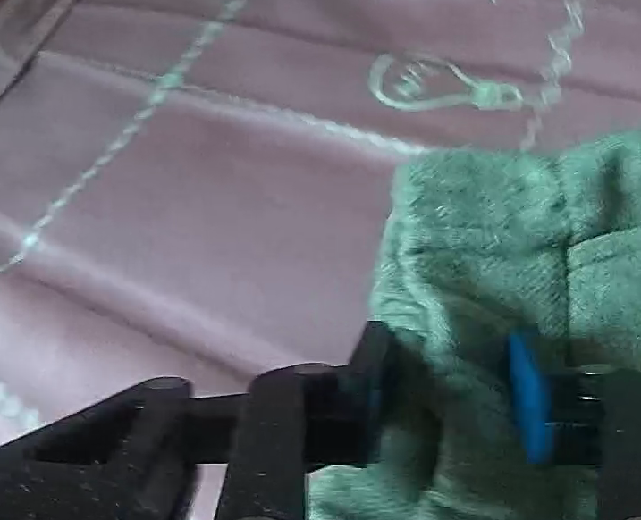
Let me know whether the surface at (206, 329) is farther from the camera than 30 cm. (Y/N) N
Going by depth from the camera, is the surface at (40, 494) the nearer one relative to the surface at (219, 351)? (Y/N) Y
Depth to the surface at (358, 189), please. 21.3 cm
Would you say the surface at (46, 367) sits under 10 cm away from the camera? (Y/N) N
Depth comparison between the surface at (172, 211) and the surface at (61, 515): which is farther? The surface at (172, 211)
